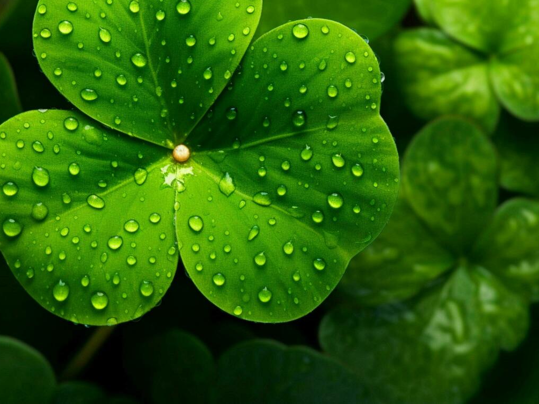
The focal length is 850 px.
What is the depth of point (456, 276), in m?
0.08
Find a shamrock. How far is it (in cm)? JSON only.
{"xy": [186, 144], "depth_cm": 5.9}
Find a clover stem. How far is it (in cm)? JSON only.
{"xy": [86, 352], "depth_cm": 7.6}
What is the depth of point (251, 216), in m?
0.06
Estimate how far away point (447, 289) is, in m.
0.08
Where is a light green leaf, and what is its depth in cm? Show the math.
Location: (288, 173)
Edge pixels: (241, 315), (337, 24)
Apparent span = sqrt((337 - 241)^2 + (315 - 24)^2) = 306 px
Actual span ≈ 2.0 cm
Distance = focal length * actual span / apparent span = 850 * 2.0 / 306 = 5.6 cm
